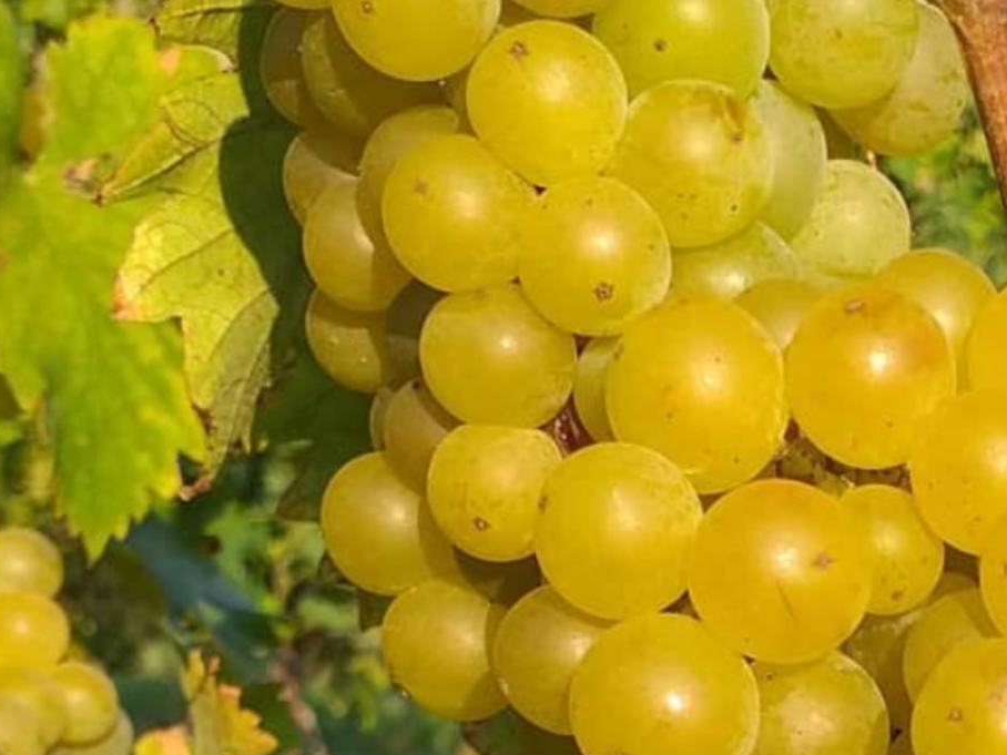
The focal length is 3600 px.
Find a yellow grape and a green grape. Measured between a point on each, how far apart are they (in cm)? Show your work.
Yellow grape: pixel (779, 571), depth ≈ 29.5 cm
Green grape: pixel (700, 390), depth ≈ 30.1 cm
Offset in the image plane ≈ 1.7 cm
Depth offset = 30.1 − 29.5 = 0.6 cm
Straight-line distance = √(offset in the image plane² + depth offset²) = √(1.7² + 0.6²) = 1.8 cm
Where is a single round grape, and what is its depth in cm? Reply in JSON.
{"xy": [664, 710], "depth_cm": 29.8}
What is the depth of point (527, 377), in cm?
31.6
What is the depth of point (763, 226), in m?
0.33
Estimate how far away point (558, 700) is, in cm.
31.4
